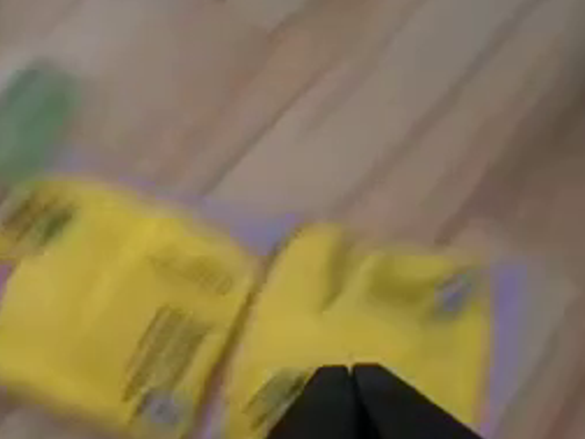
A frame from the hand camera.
Tell me how far into the scene the point at (581, 47) sits, measured from the camera. (Unit: cm) Format: JSON
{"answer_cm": 29.1}

distance from camera to the point at (31, 177) in cm? Format: JSON
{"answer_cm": 23.2}

need distance the point at (581, 47) to the point at (525, 356)
(Unit: cm) Format: JSON
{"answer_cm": 12.9}

i need the depth for the point at (305, 180)
(Unit: cm) Format: JSON
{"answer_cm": 24.8}

Is the point at (384, 161) or is the point at (428, 356) the farther one from the camera? Format: JSON
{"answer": "point at (384, 161)"}

Please give distance of the point at (384, 161) from the point at (428, 356). (Unit: cm) Format: JSON
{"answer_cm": 7.2}

I want to know how far the point at (525, 356) is from the camera. (Unit: cm) Format: JSON
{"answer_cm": 22.8}

